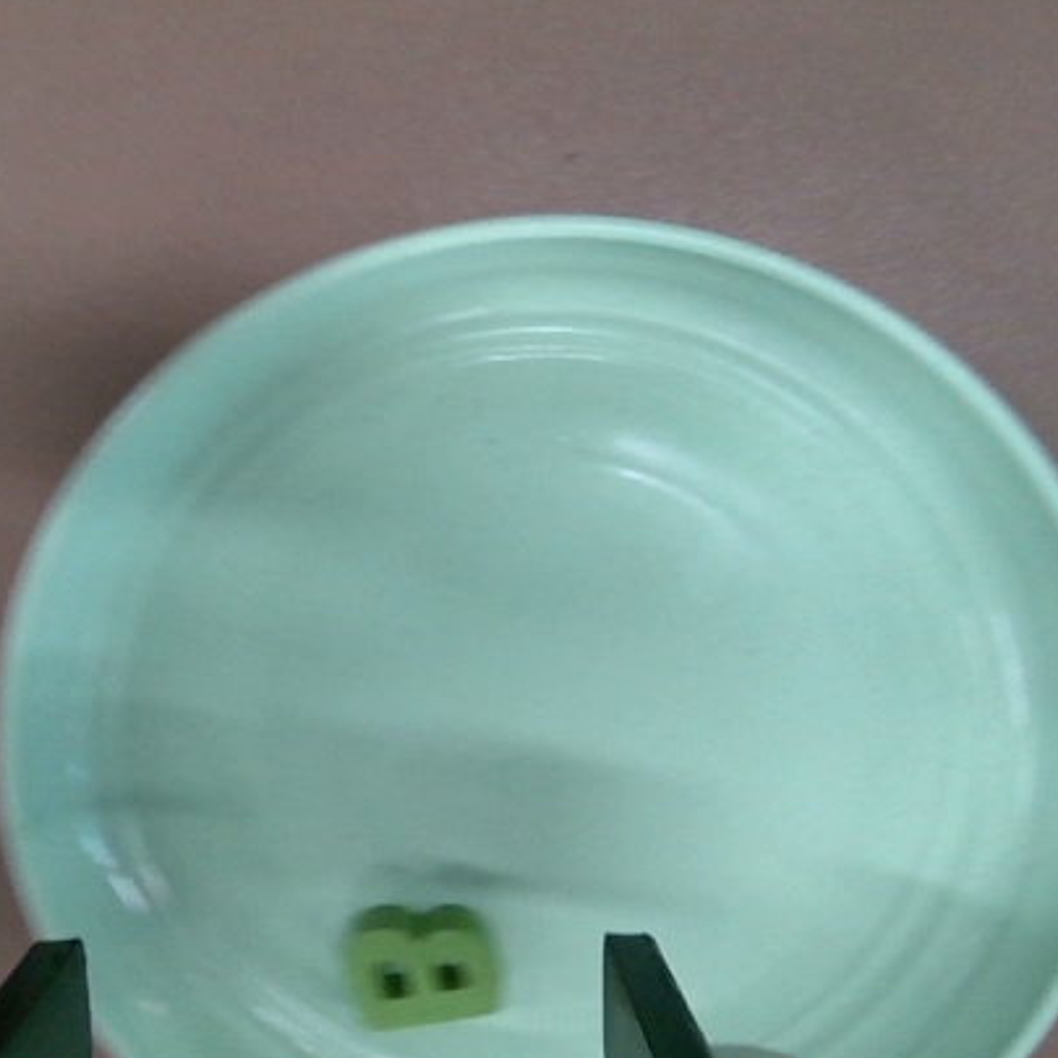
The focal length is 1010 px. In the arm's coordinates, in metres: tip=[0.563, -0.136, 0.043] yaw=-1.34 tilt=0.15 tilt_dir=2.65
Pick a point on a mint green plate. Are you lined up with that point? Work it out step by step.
Mint green plate: pixel (615, 568)
Where the gripper would land: (377, 841)
Offset right in the picture ≈ 0.045 m
Offset up in the picture ≈ 0.057 m
Picture right, in the arm's axes = (cos(yaw), sin(yaw)) = (cos(-1.34), sin(-1.34)) = (0.229, -0.973)
Picture up, in the arm's axes = (-sin(yaw), cos(yaw)) = (0.973, 0.229)
Move = offset right × picture right + offset up × picture up = 0.045 × (0.229, -0.973) + 0.057 × (0.973, 0.229) = (0.066, -0.031) m
Goal = tip + move = (0.563, -0.136) + (0.066, -0.031) = (0.629, -0.167) m
Length of the move = √(0.066² + (-0.031)²) = 0.073 m
Lined up (within 0.02 m)? 0.073 ≥ 0.02, so no
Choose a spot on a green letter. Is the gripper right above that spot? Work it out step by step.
Green letter: pixel (424, 965)
Where the gripper would land: (377, 841)
Offset right in the picture ≈ 0.010 m
Offset up in the picture ≈ -0.024 m
Picture right, in the arm's axes = (cos(yaw), sin(yaw)) = (cos(-1.34), sin(-1.34)) = (0.229, -0.973)
Picture up, in the arm's axes = (-sin(yaw), cos(yaw)) = (0.973, 0.229)
Move = offset right × picture right + offset up × picture up = 0.010 × (0.229, -0.973) + (-0.024) × (0.973, 0.229) = (-0.021, -0.015) m
Goal = tip + move = (0.563, -0.136) + (-0.021, -0.015) = (0.542, -0.151) m
Length of the move = √((-0.021)² + (-0.015)²) = 0.026 m
Lined up (within 0.02 m)? 0.026 ≥ 0.02, so no
